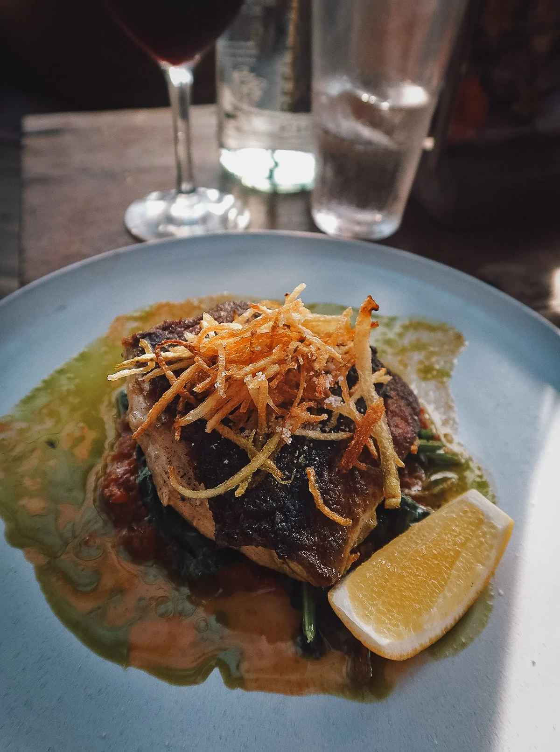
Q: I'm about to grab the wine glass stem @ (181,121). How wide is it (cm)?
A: 0.8cm
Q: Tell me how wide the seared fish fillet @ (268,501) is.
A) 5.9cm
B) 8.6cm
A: B
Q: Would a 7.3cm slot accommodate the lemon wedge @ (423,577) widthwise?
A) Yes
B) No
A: A
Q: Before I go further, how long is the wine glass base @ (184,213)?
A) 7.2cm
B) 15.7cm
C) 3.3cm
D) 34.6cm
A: A
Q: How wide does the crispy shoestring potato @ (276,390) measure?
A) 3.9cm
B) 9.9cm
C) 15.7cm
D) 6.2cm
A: B
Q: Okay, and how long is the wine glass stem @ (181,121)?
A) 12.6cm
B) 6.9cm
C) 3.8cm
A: B
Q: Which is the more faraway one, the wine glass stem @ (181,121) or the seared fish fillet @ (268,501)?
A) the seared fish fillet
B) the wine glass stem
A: B
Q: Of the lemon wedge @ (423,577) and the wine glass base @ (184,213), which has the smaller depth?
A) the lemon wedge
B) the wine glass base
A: A
